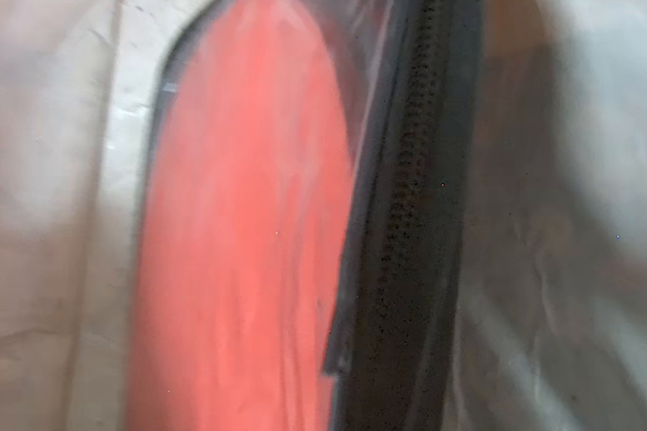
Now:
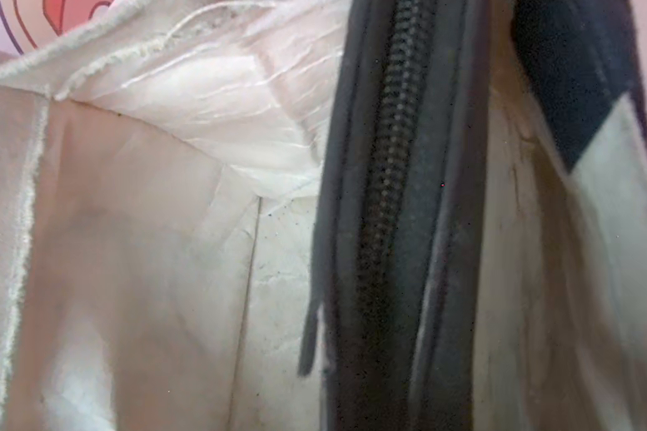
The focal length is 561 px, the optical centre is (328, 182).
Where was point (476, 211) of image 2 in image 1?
moved
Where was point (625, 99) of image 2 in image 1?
moved
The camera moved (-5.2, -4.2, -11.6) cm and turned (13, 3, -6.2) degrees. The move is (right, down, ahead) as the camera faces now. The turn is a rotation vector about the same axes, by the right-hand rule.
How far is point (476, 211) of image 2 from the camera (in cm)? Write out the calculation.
Same point in image 1: it moved, so can't triangulate
Depth by eye: about 9.2 cm
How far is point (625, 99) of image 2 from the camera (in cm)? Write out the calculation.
Same point in image 1: it moved, so can't triangulate
Depth by eye: about 10.5 cm
